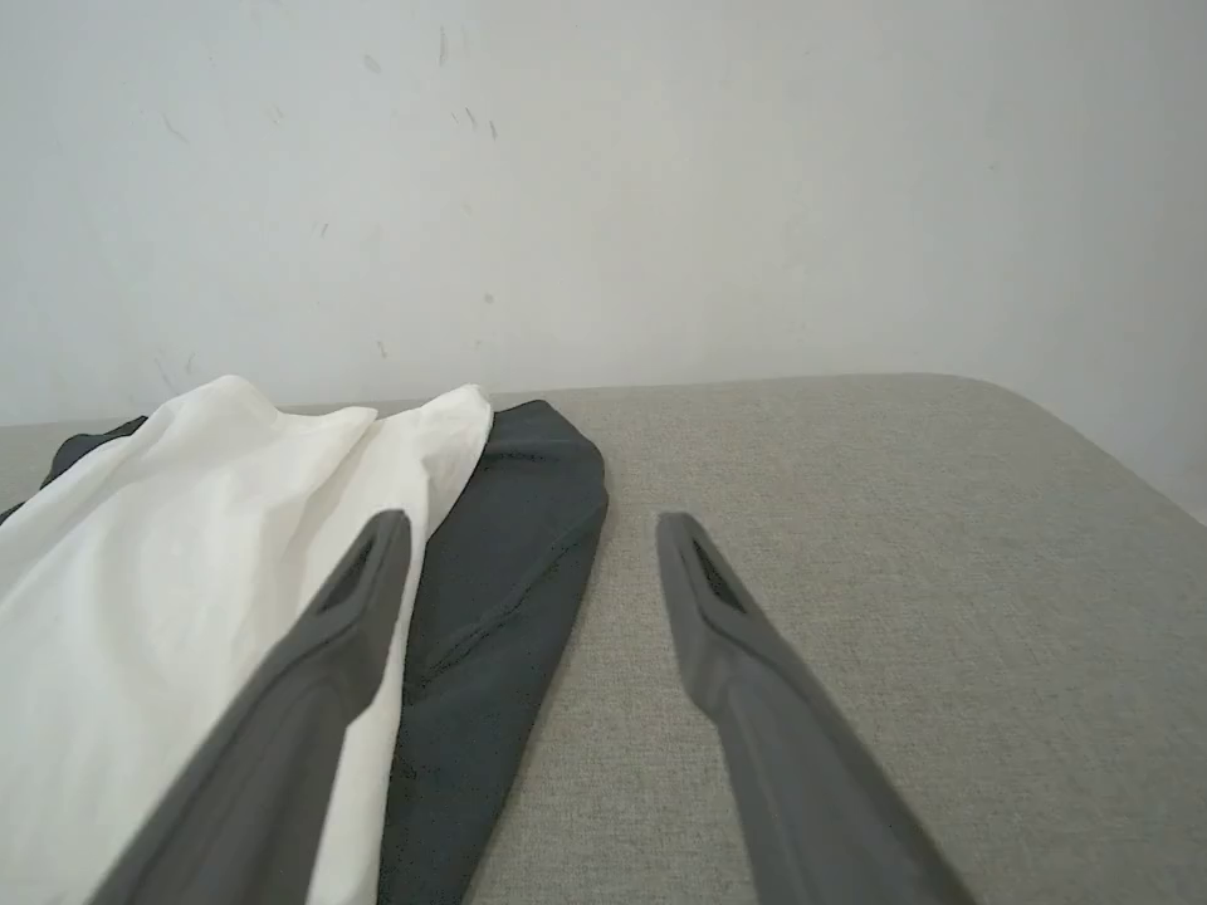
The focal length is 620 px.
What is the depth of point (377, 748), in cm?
22.2
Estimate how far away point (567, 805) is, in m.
0.219
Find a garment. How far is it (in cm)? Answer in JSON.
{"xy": [509, 557], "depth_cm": 31.4}
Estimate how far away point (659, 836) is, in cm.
20.9
